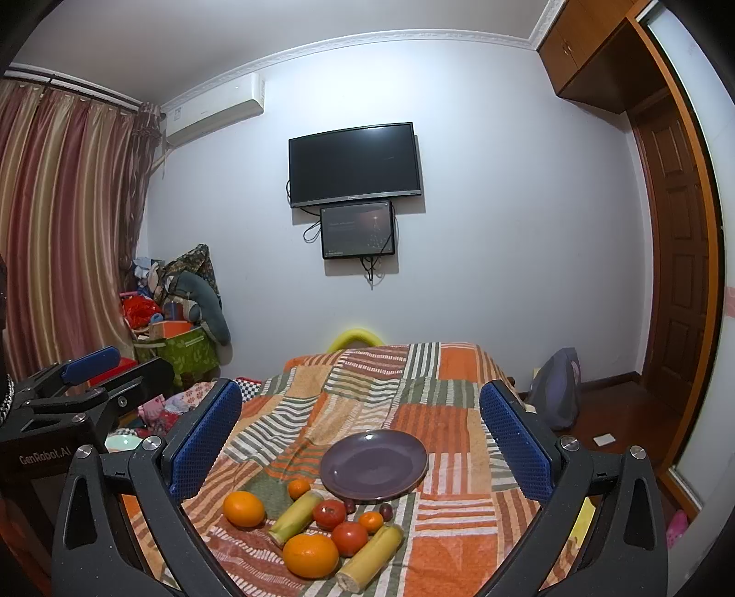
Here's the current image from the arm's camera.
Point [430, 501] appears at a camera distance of thirty-five centimetres.
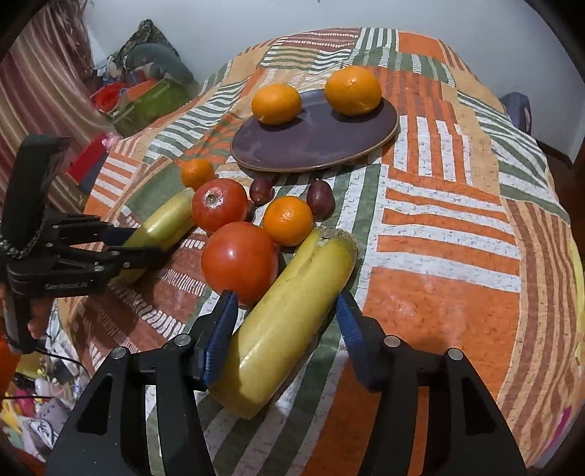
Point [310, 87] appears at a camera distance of thirty-one centimetres.
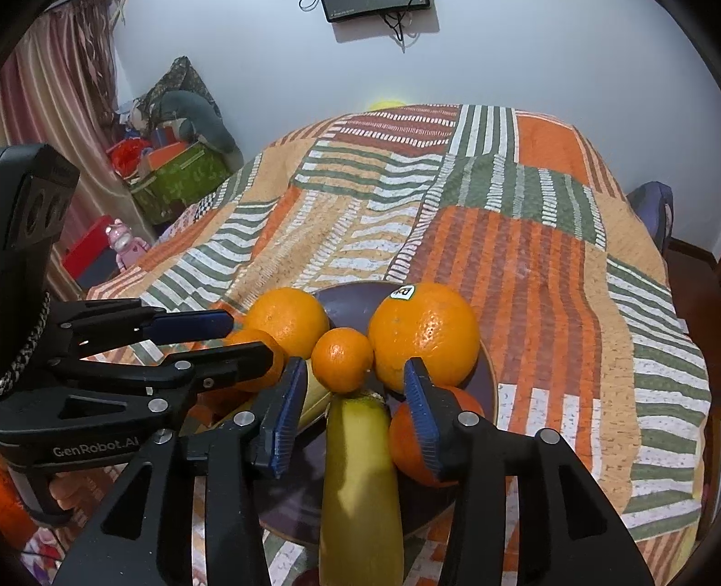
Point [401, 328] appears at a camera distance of fourteen centimetres.
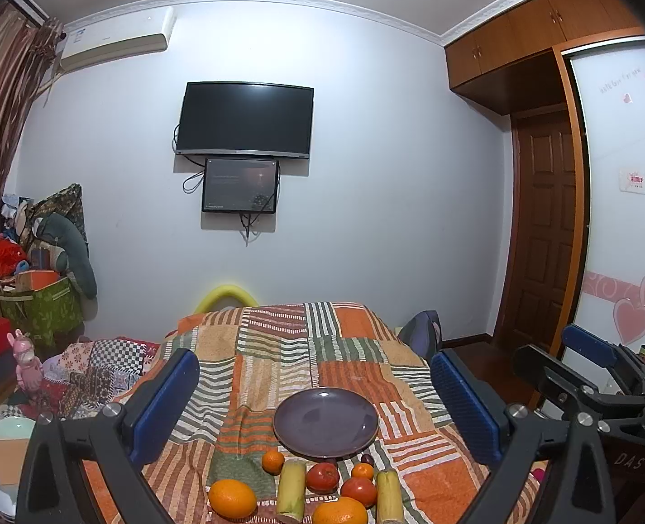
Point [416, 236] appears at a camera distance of one hundred seventy-five centimetres.
